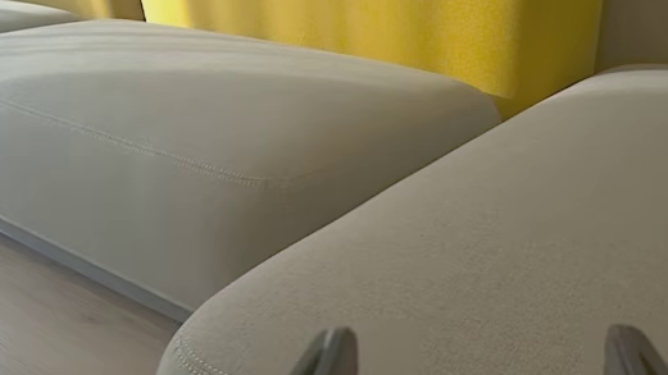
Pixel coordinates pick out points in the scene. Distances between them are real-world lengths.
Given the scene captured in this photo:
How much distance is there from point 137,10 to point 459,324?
5.288ft

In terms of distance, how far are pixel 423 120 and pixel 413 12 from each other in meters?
0.30

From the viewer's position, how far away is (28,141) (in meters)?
1.10

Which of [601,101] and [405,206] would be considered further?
[601,101]

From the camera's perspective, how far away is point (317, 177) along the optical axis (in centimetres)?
82.2

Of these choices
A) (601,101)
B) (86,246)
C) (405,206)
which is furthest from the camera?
(86,246)

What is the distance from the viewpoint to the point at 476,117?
3.416ft

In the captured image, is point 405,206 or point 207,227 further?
point 207,227

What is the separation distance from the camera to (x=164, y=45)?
1.32 m

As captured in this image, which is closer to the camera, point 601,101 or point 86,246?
point 601,101

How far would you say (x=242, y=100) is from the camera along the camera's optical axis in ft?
3.23

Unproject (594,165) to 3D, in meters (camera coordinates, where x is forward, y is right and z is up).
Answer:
(0.644, 0.275, 0.027)

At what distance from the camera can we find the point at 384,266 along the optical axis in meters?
0.52

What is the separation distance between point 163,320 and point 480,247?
2.434 feet

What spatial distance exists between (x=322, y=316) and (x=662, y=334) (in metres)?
0.25

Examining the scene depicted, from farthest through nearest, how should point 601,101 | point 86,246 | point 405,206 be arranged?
point 86,246
point 601,101
point 405,206

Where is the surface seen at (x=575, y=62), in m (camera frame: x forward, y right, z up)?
(1.136, 0.440, 0.238)

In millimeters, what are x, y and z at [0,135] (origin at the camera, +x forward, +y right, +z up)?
(1159, -513, 75)

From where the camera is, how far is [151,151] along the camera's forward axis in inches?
35.86

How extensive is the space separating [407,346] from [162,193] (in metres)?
0.54

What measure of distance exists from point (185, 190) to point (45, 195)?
1.152 feet

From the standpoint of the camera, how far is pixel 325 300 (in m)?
0.50

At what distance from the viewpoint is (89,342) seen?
1091 millimetres
